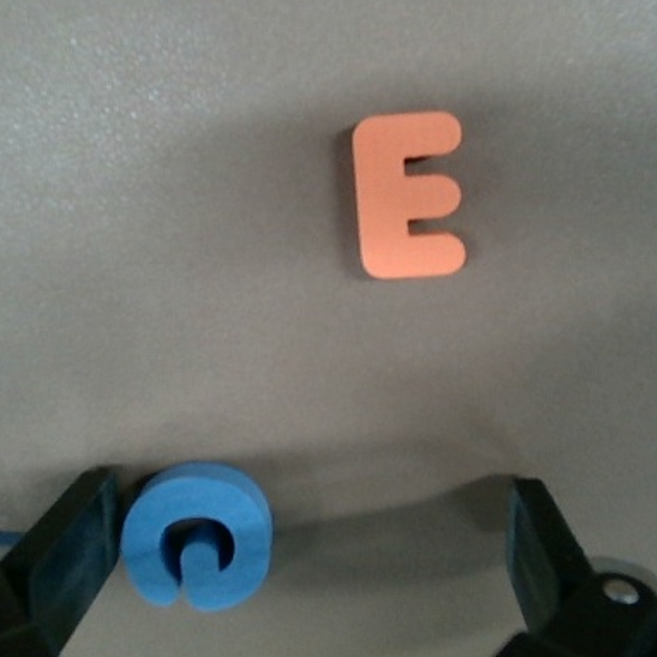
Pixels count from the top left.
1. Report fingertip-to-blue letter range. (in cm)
Right now, the blue letter is 3.2 cm from the gripper tips.
